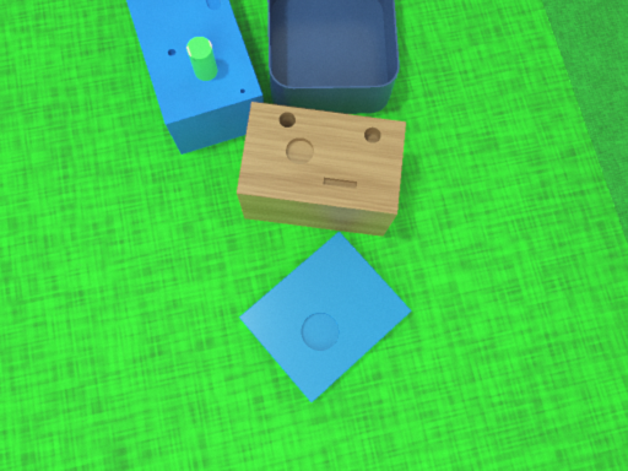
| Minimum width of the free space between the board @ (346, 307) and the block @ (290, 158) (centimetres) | 0.4 cm |
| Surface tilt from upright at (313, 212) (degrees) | 0° |
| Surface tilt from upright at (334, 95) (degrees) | 0° |
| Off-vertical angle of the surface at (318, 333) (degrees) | 90° |
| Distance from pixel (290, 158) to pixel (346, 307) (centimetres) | 13.9 cm |
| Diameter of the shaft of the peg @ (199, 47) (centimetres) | 2.0 cm |
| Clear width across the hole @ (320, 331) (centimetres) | 3.3 cm |
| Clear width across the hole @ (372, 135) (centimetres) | 1.4 cm |
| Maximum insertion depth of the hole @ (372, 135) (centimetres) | 1.4 cm |
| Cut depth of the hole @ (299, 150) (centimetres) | 0.7 cm |
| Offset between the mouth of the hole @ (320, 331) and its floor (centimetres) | 0.5 cm |
